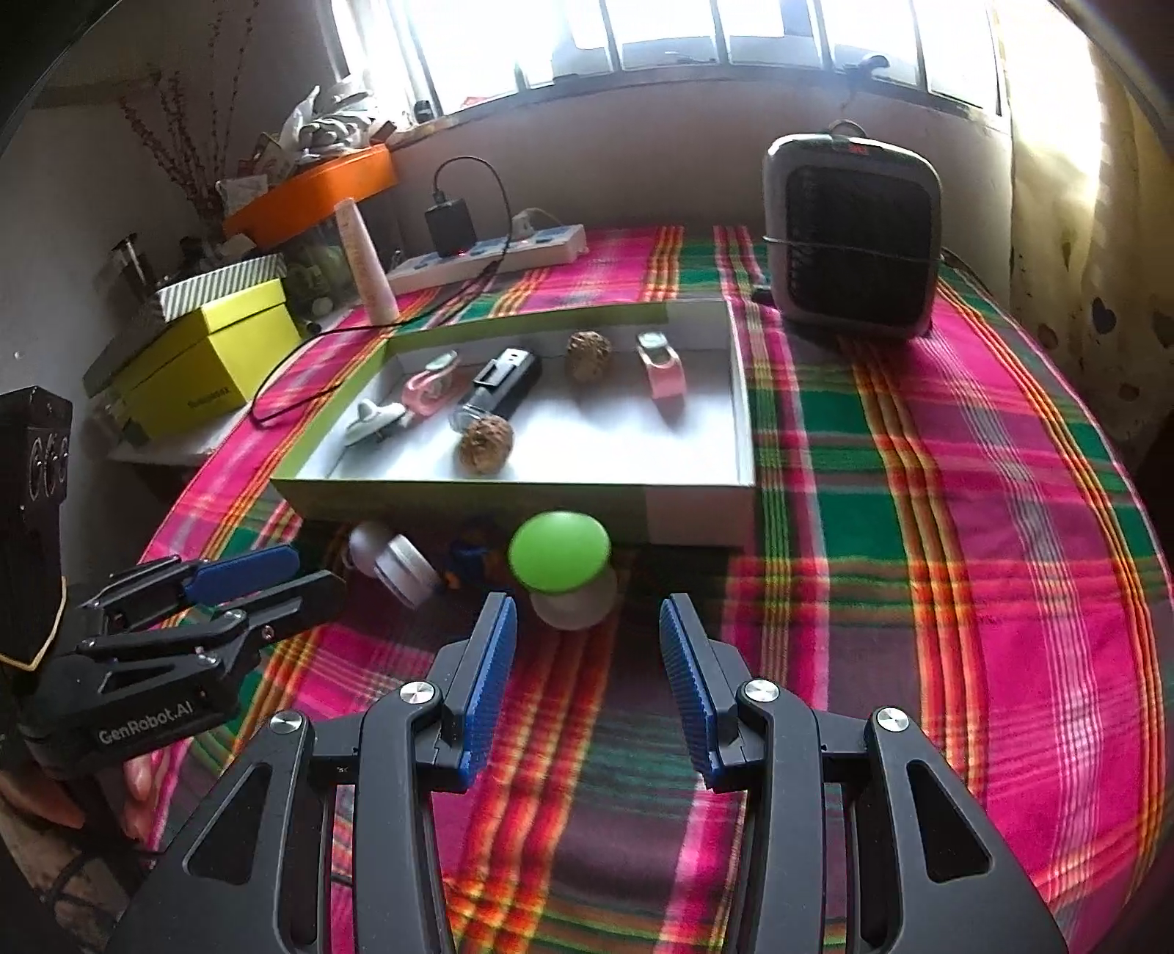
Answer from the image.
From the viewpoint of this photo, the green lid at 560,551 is 14.7 cm away.
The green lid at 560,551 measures 3.4 cm across.
